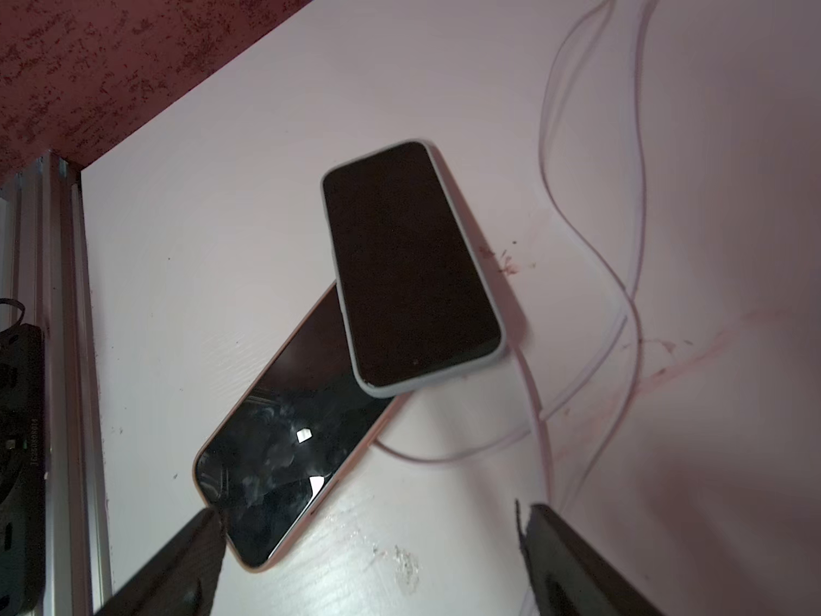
the phone at [420, 311] width, estimated: 74 millimeters.
distance from camera to the phone at [420, 311]: 185 millimeters.
